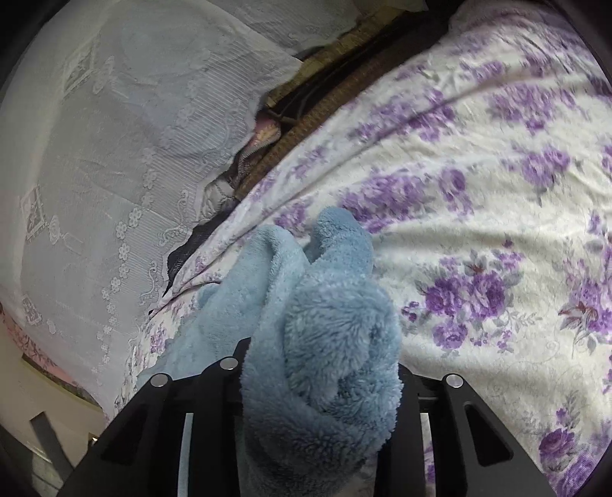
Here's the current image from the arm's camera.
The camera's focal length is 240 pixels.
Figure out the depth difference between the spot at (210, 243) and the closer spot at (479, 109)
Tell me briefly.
21.5 cm behind.
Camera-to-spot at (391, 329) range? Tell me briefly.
About 6.6 cm.
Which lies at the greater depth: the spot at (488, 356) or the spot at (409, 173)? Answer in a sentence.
That would be the spot at (409, 173).
